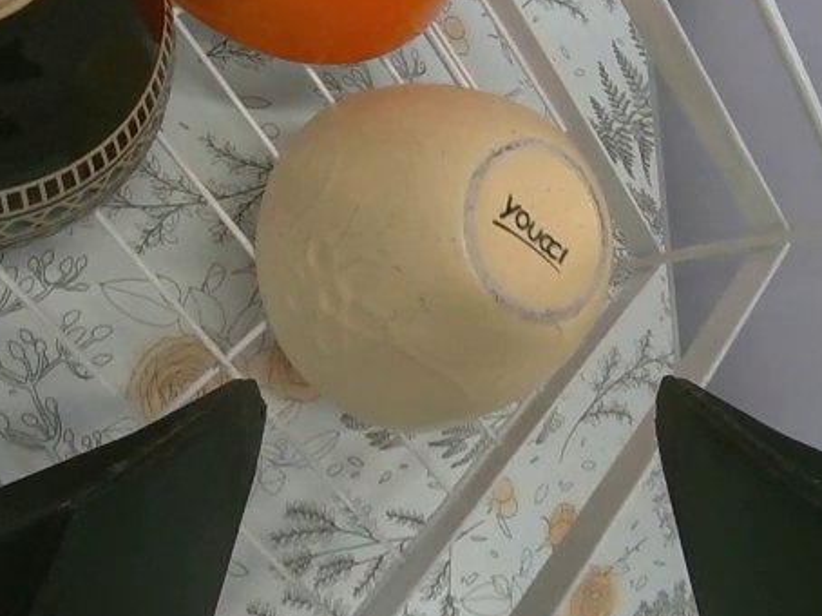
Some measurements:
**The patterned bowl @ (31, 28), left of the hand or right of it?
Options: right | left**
left

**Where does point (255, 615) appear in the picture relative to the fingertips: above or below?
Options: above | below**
below

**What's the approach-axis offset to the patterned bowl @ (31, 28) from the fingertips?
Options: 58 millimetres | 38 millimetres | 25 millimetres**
38 millimetres

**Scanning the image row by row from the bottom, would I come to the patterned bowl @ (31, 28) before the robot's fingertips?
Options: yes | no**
no

